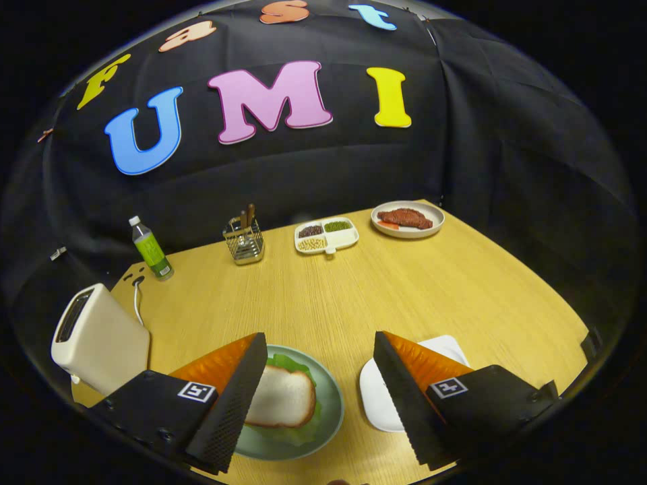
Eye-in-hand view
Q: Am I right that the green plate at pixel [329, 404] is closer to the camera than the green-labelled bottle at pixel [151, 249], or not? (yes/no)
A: Yes
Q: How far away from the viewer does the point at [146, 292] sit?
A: Approximately 445 millimetres.
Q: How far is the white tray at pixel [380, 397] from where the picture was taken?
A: 186 millimetres, roughly.
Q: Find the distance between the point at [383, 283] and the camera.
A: It's roughly 378 millimetres from the lens.
